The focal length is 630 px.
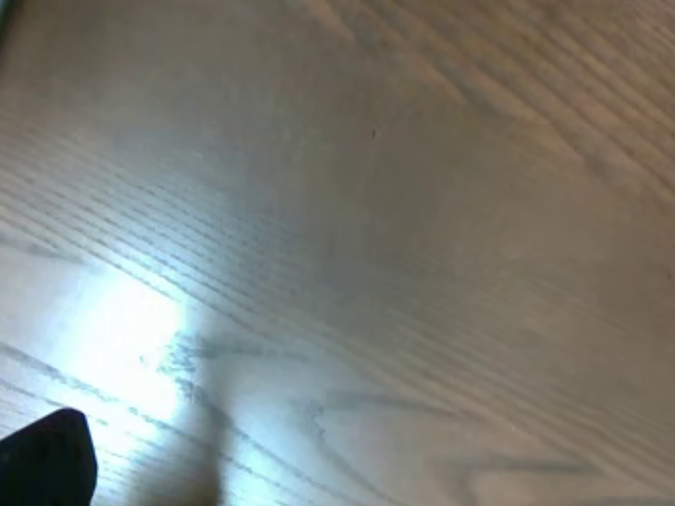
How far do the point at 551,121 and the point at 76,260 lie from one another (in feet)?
0.961

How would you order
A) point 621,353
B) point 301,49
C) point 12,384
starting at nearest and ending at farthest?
1. point 301,49
2. point 12,384
3. point 621,353

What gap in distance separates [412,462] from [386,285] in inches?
4.94

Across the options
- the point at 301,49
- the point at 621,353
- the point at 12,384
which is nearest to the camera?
the point at 301,49

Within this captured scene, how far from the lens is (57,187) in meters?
0.359

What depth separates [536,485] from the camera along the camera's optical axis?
440 mm

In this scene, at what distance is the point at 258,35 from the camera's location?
35.0 centimetres

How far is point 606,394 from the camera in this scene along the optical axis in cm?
42.8

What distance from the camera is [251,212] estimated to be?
37.3 cm

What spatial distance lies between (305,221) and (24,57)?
0.568 feet

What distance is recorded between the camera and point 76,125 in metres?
0.352

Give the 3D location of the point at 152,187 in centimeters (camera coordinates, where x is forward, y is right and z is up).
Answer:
(36.4, -10.4, 3.8)

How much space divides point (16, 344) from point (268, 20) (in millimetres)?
234

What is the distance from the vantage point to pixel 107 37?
343 mm

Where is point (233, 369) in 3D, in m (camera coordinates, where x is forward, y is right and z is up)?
(0.395, -0.062, -0.071)

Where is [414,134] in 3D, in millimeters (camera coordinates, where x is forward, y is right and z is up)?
(371, 46, 71)

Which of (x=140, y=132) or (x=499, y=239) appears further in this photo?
(x=499, y=239)

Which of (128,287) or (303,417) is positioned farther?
(303,417)

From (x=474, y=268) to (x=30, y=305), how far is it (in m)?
0.262

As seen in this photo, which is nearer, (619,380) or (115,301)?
(115,301)

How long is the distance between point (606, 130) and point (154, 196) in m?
0.278

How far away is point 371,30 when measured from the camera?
35.5cm

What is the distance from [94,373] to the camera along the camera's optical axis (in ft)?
1.270
